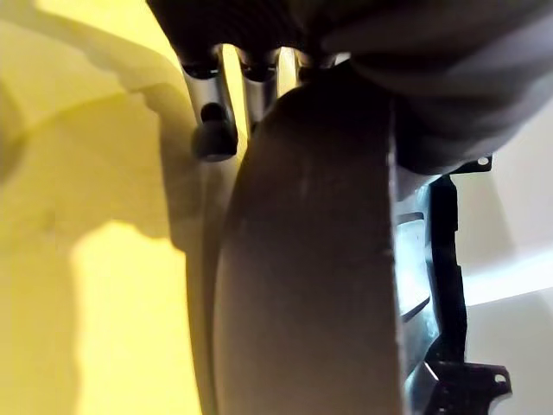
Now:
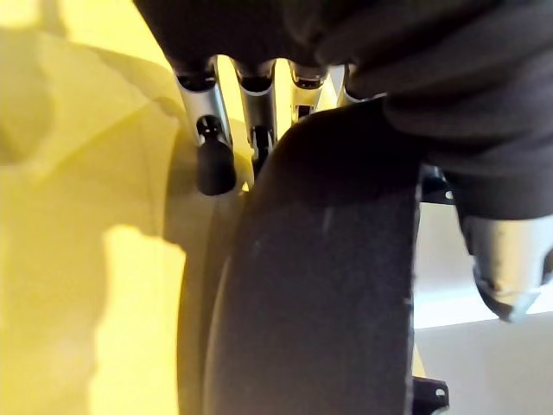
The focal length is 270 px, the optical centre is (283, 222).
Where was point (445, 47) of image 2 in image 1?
on the gripper
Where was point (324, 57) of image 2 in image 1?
on the gripper
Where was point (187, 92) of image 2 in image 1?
on the gripper
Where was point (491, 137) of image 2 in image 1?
on the gripper
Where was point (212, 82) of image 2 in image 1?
on the gripper
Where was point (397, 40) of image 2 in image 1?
on the gripper
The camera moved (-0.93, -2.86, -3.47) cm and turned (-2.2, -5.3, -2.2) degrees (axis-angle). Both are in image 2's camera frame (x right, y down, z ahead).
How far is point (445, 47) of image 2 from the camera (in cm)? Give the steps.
Match in image 1: it moves with the camera, so can't triangulate
Estimated depth ≈ 3.7 cm
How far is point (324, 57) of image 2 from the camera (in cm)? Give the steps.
Match in image 1: it moves with the camera, so can't triangulate
Estimated depth ≈ 5.3 cm
